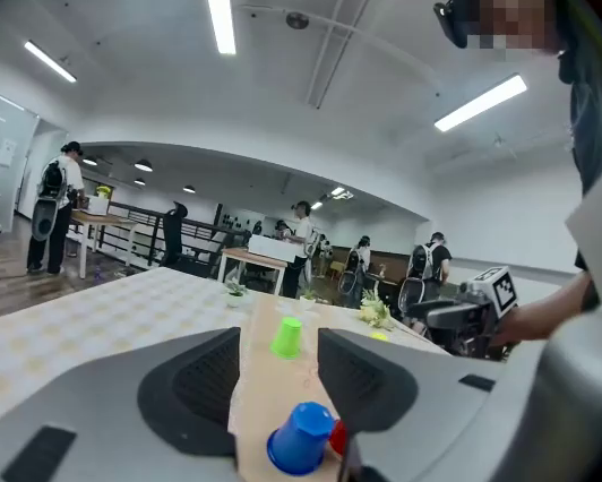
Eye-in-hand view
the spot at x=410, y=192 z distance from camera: 117 in
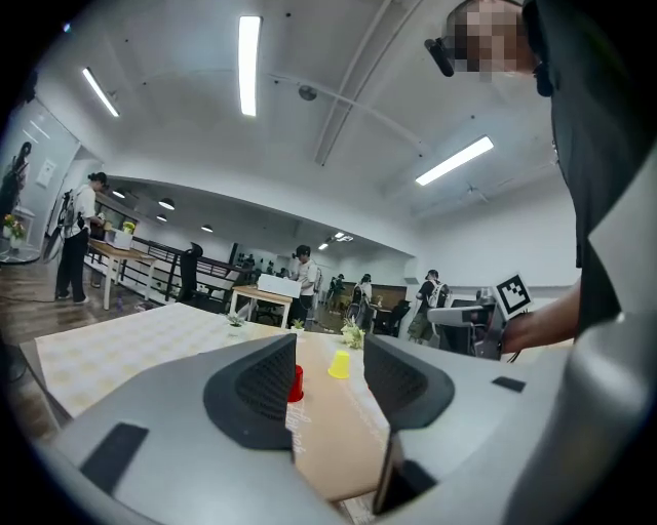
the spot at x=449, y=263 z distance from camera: 109 in
